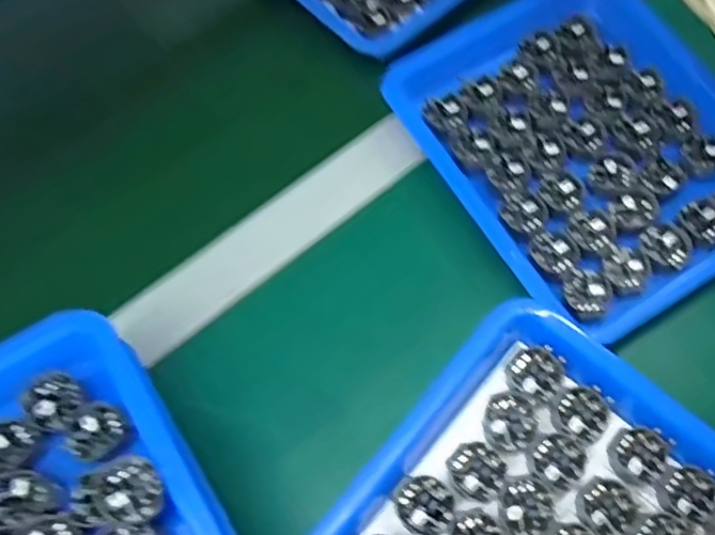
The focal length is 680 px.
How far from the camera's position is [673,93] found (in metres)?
0.397

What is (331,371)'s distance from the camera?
39.1cm

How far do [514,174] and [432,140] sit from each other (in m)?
0.053

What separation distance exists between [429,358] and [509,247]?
8.1 cm

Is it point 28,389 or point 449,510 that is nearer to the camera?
point 449,510

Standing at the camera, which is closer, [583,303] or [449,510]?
[449,510]

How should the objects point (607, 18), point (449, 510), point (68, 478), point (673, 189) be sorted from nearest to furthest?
1. point (449, 510)
2. point (68, 478)
3. point (673, 189)
4. point (607, 18)

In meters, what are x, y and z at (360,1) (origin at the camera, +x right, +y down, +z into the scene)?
(0.007, -0.187, 0.497)

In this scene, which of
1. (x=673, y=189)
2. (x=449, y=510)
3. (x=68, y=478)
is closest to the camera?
(x=449, y=510)

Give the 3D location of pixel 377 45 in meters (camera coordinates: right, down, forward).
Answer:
(0.018, -0.151, 0.476)

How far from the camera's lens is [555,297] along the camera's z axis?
0.348 m

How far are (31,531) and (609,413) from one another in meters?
0.272

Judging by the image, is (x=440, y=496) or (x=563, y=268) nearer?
(x=440, y=496)

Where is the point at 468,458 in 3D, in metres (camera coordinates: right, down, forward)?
(0.054, 0.091, 0.312)

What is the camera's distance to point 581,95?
0.412m

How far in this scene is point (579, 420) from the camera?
0.316 meters

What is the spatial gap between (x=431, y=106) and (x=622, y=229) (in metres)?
0.140

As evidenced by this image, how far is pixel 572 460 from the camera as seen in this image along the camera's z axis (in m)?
0.309

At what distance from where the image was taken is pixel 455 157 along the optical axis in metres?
0.410

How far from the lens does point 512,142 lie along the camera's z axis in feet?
1.334

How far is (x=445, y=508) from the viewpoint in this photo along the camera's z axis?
30.4 cm

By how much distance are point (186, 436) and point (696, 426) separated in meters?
0.251

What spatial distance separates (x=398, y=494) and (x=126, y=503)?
0.117m
